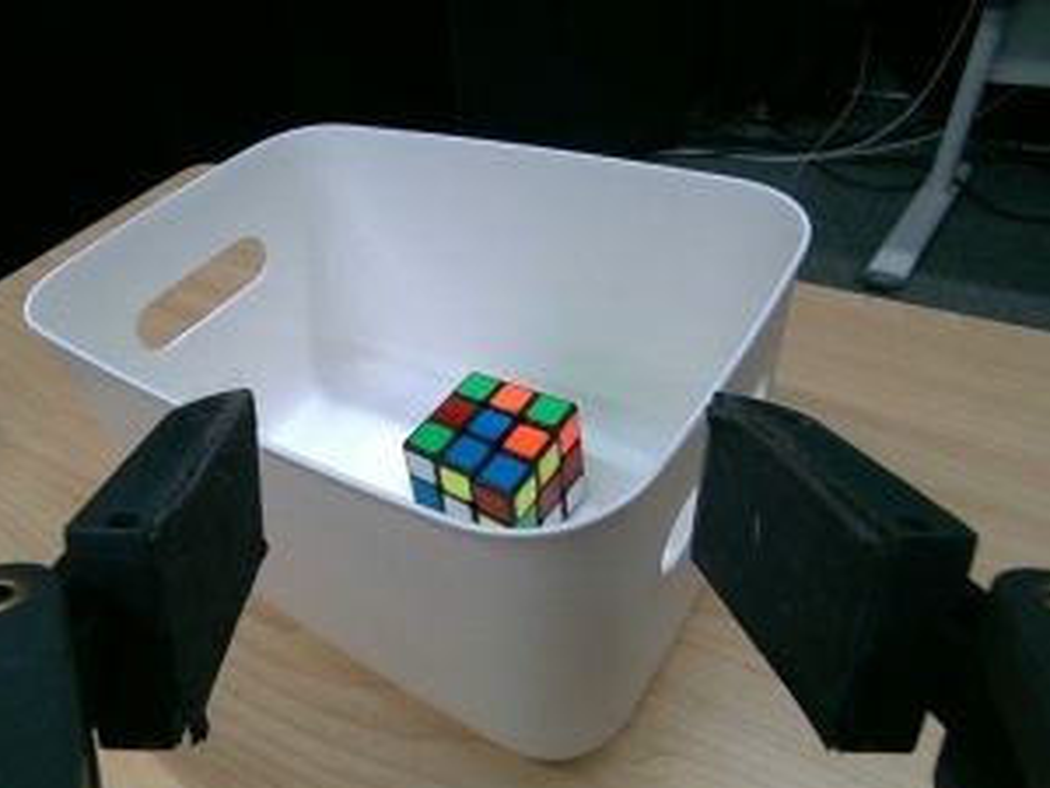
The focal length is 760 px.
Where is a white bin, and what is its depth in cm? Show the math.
Position in the image: (572, 271)
Endpoints: (305, 620), (466, 142)
Size in the image = √((466 - 305)² + (620 - 142)²) = 504 px
True size ≈ 21.5 cm
Distance from the camera = focal length · true size / size in the image = 760 · 21.5 / 504 = 32.4 cm
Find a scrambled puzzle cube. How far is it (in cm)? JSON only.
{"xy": [495, 453], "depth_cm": 31.2}
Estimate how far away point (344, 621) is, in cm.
27.8
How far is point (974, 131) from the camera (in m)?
1.732
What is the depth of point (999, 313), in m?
1.338
